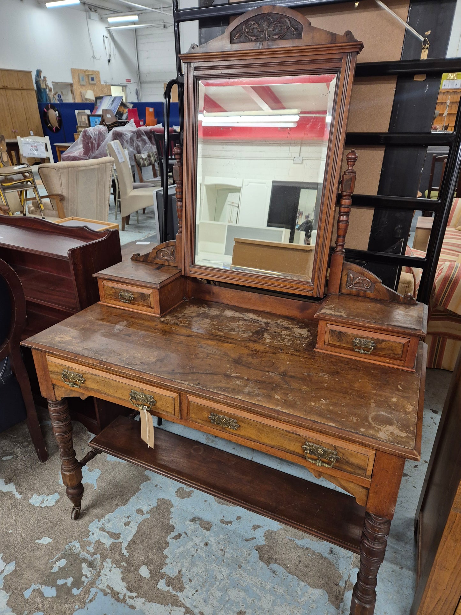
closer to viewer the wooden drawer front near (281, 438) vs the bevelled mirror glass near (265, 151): The wooden drawer front
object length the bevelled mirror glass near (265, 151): 74 centimeters
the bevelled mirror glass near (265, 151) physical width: 42 centimeters
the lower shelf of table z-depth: 130 centimeters
